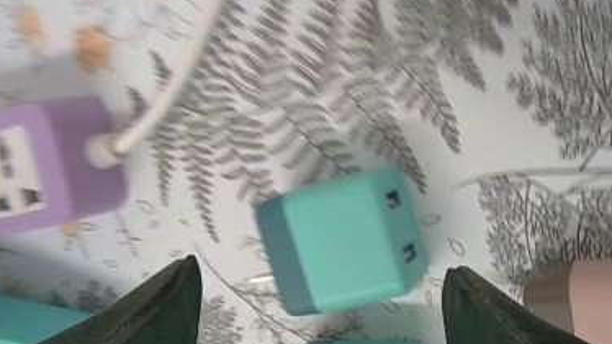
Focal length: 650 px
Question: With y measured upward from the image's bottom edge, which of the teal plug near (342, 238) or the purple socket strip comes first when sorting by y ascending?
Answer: the teal plug

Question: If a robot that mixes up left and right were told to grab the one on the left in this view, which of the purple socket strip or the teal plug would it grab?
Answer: the teal plug

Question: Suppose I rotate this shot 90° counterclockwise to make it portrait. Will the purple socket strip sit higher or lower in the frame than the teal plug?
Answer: lower

